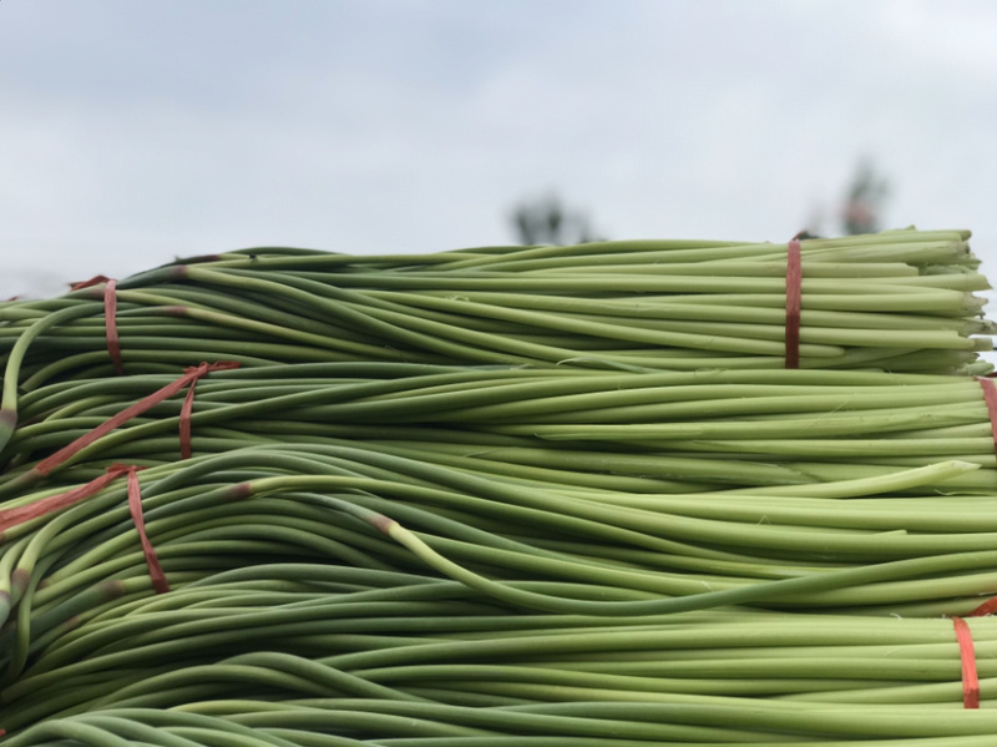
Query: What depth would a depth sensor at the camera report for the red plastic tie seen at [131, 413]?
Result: 652 millimetres
